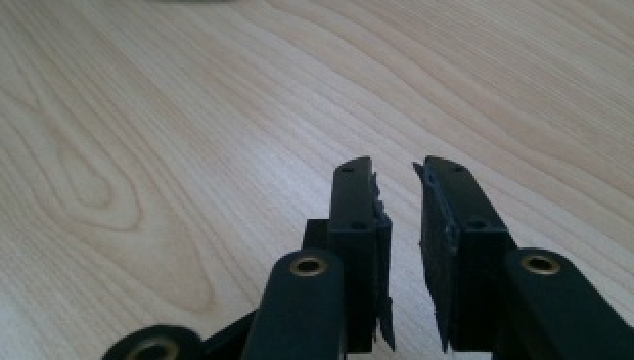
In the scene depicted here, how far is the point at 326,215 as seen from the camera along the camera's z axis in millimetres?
147

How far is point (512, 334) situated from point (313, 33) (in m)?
0.166

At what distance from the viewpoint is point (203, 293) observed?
0.132 m

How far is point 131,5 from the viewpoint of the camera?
0.208 meters

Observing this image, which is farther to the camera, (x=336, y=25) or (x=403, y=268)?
(x=336, y=25)

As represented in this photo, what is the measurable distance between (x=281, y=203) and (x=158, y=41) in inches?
3.83

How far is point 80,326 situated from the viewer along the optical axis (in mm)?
127

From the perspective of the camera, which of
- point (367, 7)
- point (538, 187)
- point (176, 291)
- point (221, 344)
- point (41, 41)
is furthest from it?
point (367, 7)

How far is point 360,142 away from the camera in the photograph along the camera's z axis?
0.167 metres

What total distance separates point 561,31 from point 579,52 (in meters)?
0.016

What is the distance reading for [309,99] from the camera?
0.179m

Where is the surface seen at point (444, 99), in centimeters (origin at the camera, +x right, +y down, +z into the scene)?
(5.4, -3.4, 18.2)

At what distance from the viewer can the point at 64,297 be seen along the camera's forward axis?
0.430 ft

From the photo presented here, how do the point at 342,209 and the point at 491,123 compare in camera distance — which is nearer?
the point at 342,209

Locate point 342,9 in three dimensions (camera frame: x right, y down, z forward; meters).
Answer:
(0.013, -0.084, 0.214)

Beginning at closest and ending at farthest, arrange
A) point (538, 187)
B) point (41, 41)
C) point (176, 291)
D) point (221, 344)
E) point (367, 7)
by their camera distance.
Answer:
point (221, 344), point (176, 291), point (538, 187), point (41, 41), point (367, 7)

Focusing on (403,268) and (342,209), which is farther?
(403,268)

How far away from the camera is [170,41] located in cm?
19.5

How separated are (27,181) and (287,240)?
0.284 ft

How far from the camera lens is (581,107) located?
0.182m

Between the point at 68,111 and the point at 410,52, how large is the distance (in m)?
0.140

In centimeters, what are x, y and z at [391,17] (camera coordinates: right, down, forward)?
(3.7, -7.9, 21.2)

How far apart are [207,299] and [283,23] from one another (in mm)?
130
